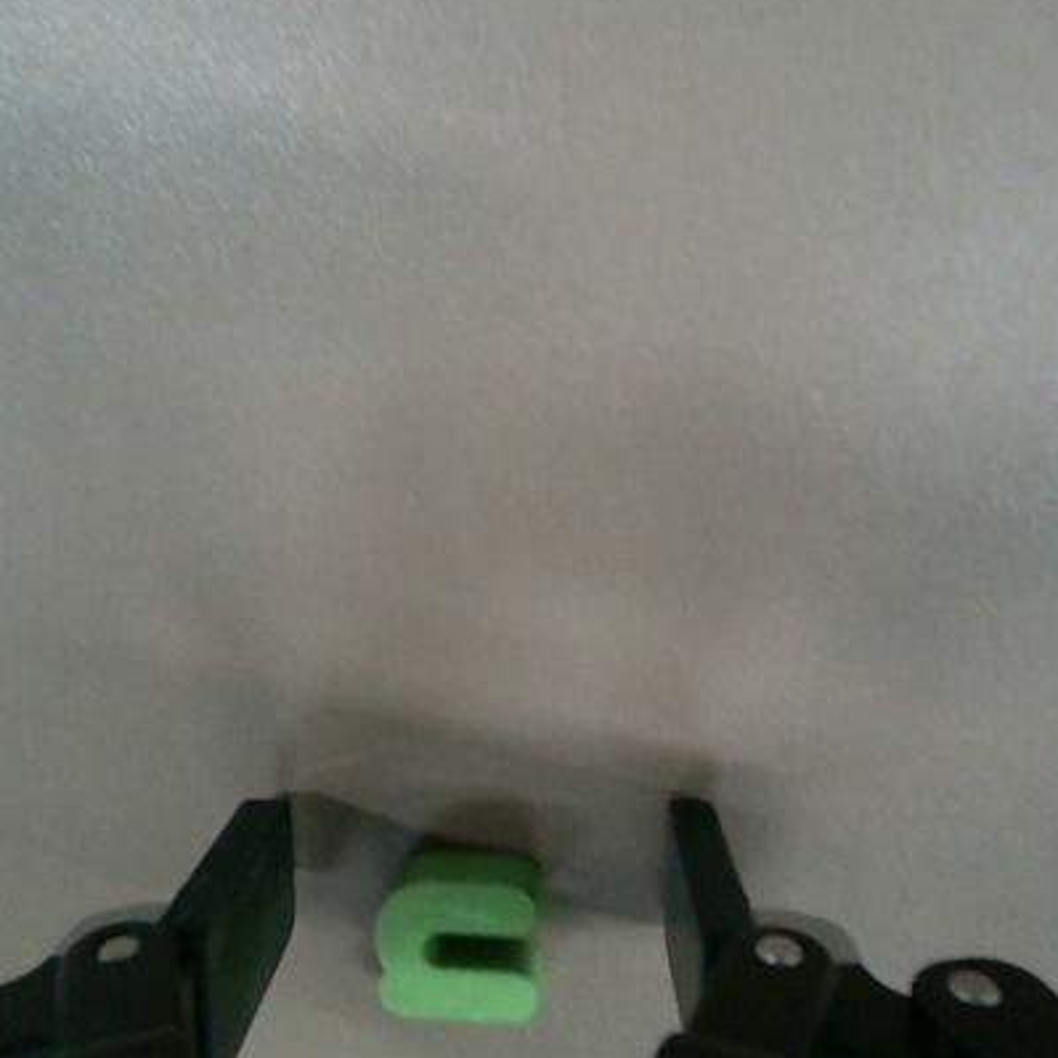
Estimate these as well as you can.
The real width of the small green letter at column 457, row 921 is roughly 2 centimeters.
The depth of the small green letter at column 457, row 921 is 15 centimeters.
